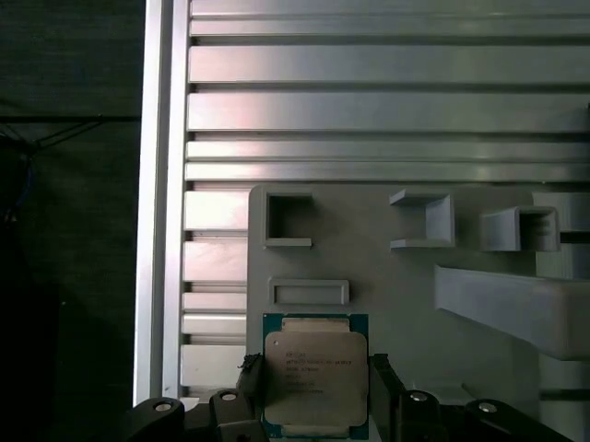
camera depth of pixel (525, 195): 28 cm
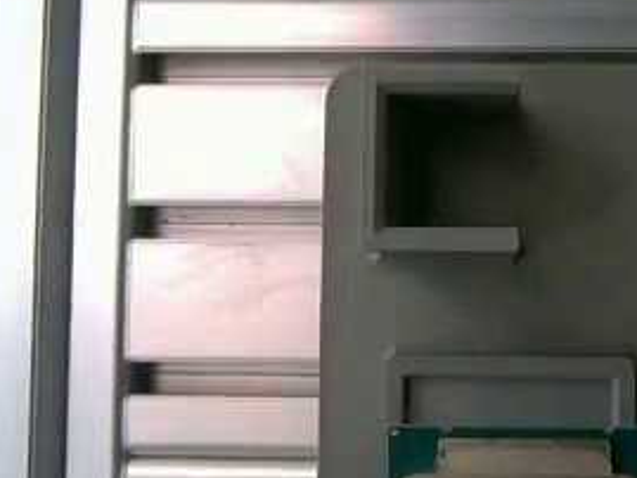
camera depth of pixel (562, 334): 22 cm
